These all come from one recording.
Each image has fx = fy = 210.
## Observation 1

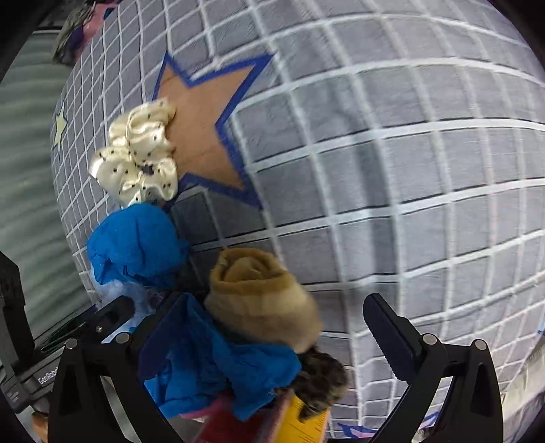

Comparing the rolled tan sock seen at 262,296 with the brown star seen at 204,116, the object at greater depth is the brown star.
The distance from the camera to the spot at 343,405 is 16.8 cm.
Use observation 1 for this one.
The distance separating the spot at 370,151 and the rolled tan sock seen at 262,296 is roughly 10.1 cm.
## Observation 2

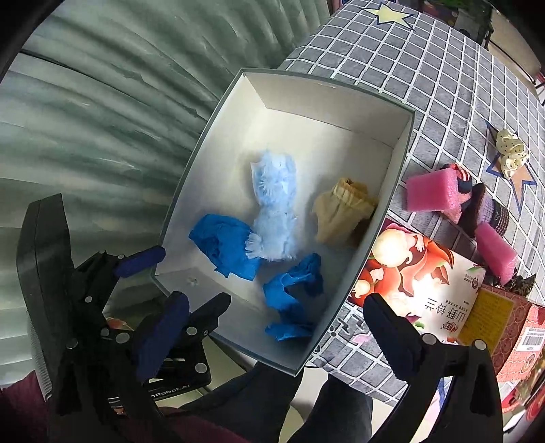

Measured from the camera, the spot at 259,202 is 24.0 cm away.
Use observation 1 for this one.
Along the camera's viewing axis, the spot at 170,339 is 8.1 cm out.
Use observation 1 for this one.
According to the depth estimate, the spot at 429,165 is 8.9 cm from the camera.
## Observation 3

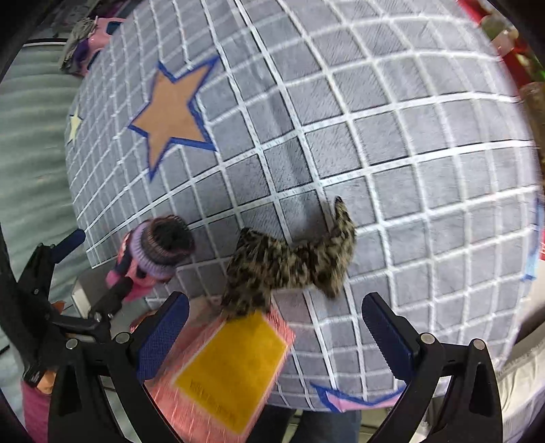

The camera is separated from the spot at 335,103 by 12.2 cm.
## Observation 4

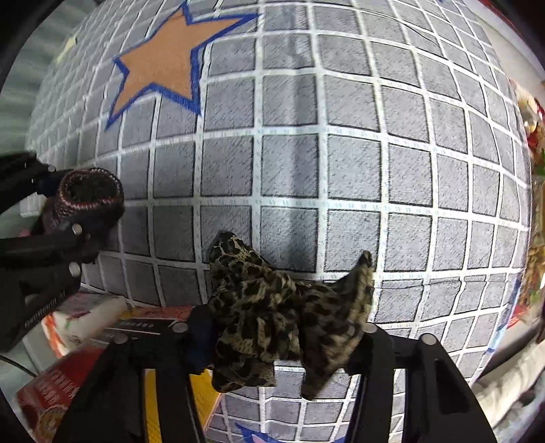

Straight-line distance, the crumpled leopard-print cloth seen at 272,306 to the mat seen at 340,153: 8.4 cm.
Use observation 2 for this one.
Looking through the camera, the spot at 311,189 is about 26.2 cm away.
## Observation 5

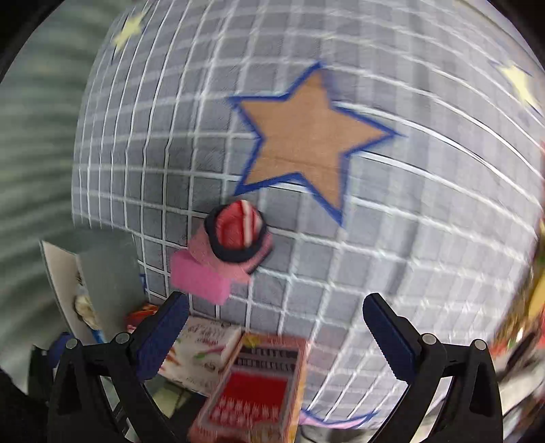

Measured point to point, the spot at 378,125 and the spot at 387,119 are 1.2 cm apart.
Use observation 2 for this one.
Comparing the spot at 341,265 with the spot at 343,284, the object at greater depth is the spot at 341,265.
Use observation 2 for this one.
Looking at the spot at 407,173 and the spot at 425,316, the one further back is the spot at 407,173.
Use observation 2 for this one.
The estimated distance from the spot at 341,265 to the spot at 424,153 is 19.2 cm.
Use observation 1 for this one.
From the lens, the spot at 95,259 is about 11.9 cm away.
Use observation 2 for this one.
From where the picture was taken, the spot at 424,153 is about 21.6 cm away.
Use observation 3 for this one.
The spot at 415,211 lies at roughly 12.4 cm from the camera.
